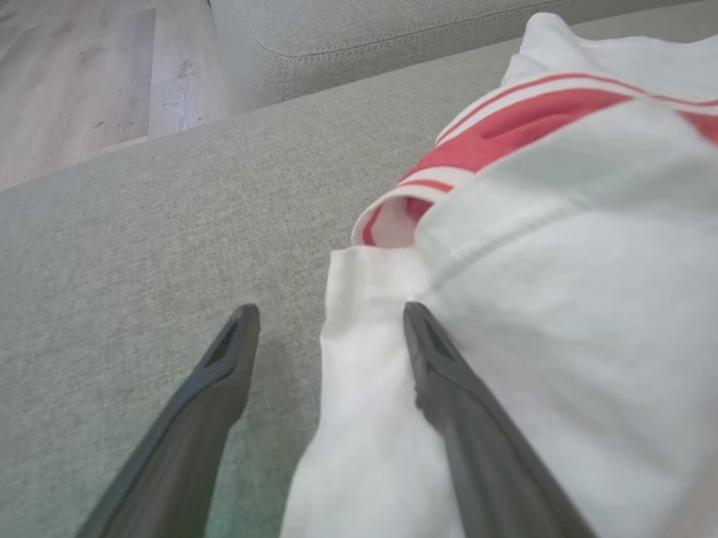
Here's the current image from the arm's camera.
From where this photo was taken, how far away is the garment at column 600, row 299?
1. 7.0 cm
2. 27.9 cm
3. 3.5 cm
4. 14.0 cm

1

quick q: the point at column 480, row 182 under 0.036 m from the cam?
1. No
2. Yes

1

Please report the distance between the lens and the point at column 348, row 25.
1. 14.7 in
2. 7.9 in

1

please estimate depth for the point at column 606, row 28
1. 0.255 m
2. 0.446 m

1

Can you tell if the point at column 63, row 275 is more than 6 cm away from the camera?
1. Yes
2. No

1

